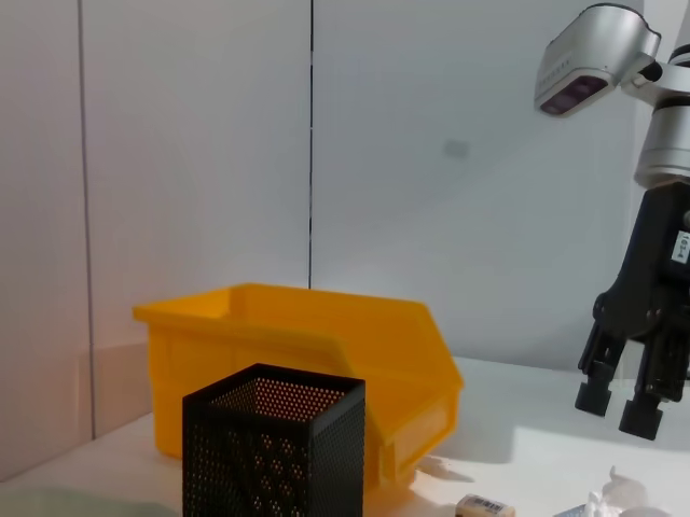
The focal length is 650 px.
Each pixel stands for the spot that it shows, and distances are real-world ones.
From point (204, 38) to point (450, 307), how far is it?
1.456 ft

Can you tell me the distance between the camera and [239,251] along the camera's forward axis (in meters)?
0.744

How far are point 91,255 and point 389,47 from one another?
47.9 centimetres

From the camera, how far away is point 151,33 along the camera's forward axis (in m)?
0.584

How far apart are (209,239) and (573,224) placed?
428 millimetres

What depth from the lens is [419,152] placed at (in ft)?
2.754

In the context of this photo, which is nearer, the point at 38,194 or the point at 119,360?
the point at 38,194

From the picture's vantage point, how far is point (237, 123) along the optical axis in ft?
2.361

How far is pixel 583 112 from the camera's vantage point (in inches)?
30.16

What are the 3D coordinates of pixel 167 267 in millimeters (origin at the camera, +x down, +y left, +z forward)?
(6, 162, 627)

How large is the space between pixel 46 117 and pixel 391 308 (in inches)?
11.80

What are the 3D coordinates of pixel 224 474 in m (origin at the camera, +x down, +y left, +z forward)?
(0.104, 0.055, 0.322)

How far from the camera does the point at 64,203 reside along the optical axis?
0.508 metres

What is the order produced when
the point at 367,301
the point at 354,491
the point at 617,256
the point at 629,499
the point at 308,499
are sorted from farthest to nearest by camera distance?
1. the point at 617,256
2. the point at 367,301
3. the point at 629,499
4. the point at 354,491
5. the point at 308,499

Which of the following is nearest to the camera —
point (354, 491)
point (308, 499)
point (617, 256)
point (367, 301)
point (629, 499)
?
point (308, 499)

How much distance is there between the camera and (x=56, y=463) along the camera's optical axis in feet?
1.663

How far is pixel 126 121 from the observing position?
56.3cm

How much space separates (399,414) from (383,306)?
8.7 centimetres

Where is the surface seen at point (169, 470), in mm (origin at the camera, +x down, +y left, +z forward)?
(156, 125, 494)

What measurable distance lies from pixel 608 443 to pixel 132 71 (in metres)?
0.514

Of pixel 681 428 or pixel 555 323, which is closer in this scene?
pixel 681 428

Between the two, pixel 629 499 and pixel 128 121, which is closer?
pixel 629 499

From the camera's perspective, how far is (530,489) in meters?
0.476
